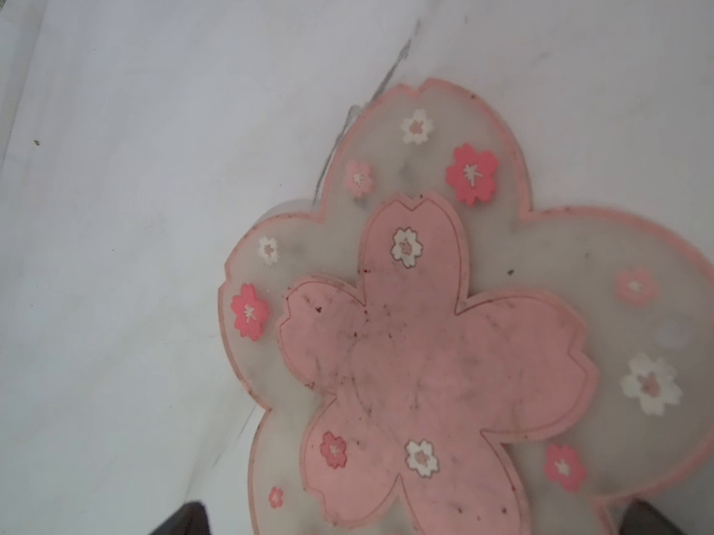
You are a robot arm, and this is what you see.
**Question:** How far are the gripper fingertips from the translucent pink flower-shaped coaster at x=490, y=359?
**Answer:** ~4.3 cm

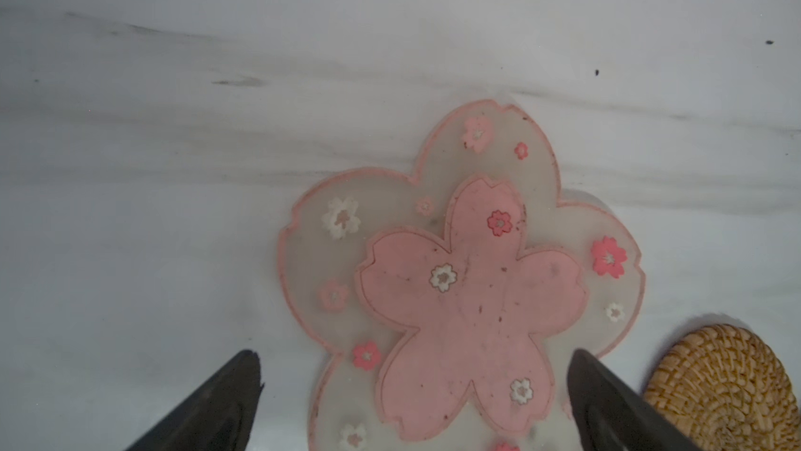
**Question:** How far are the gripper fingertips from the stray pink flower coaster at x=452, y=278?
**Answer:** ~4.3 cm

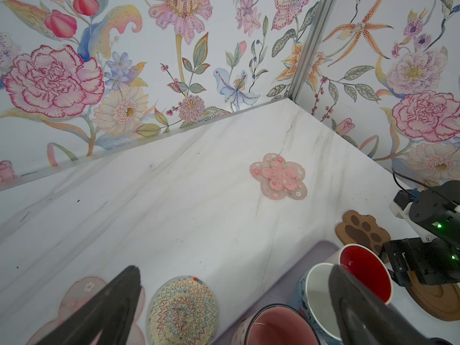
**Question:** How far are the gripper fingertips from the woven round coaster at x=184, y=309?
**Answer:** ~28.1 cm

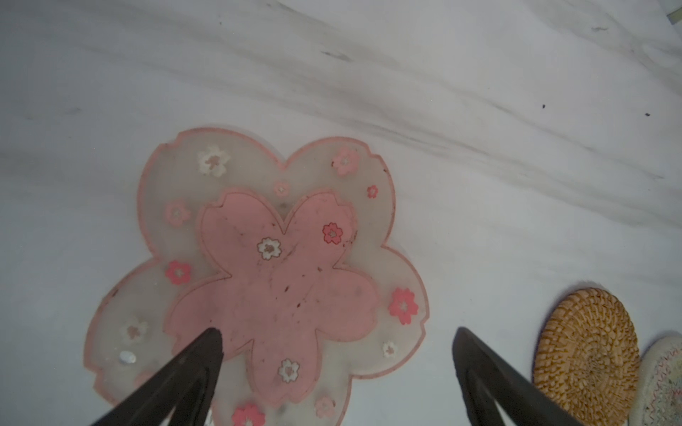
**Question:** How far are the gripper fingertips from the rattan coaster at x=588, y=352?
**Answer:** ~20.5 cm

